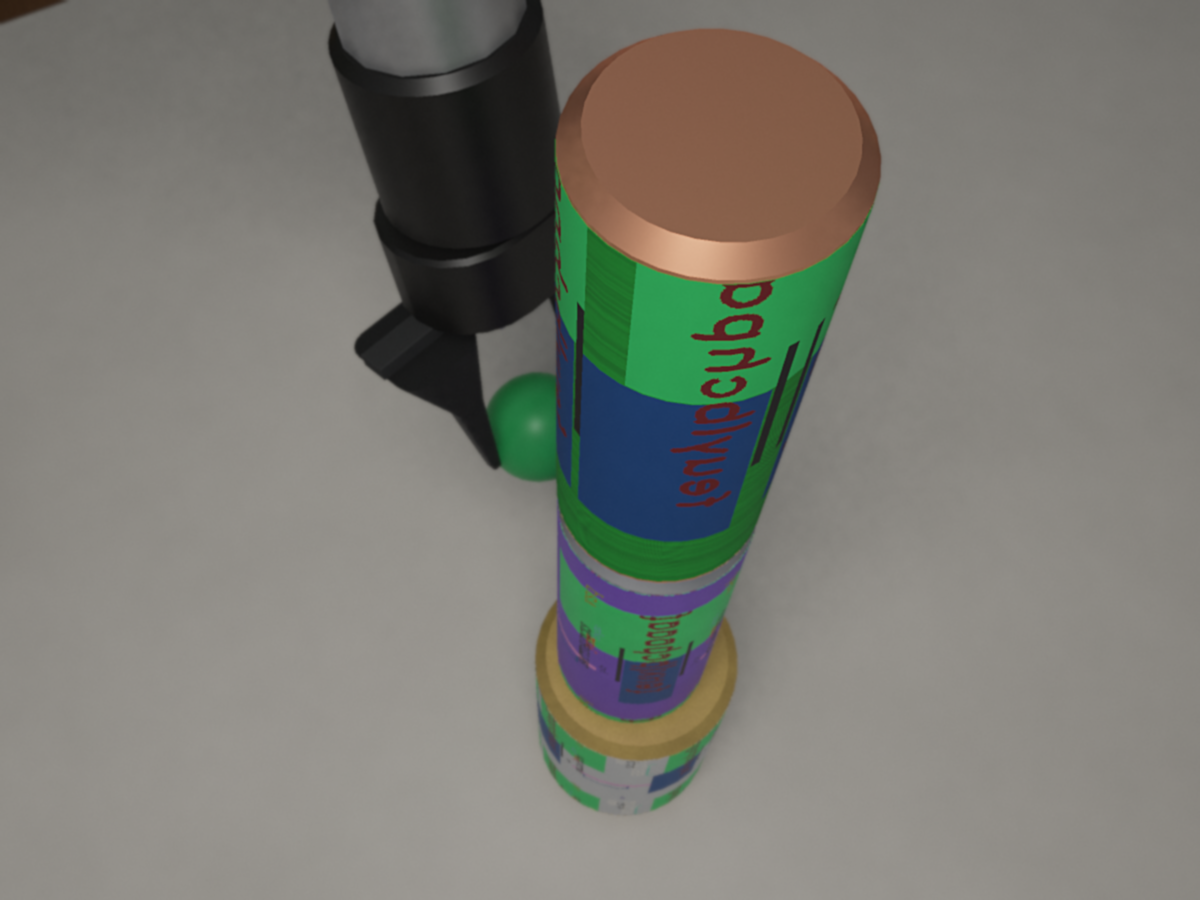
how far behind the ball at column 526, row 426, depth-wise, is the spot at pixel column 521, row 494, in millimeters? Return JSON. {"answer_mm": 139}
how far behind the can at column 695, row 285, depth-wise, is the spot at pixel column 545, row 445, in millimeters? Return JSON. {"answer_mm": 256}
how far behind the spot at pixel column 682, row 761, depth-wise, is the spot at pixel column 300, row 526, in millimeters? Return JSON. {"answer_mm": 131}
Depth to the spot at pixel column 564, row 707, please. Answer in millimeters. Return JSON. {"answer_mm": 415}
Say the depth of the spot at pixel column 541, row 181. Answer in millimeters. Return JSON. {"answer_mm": 331}
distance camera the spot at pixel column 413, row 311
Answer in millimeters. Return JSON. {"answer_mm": 366}
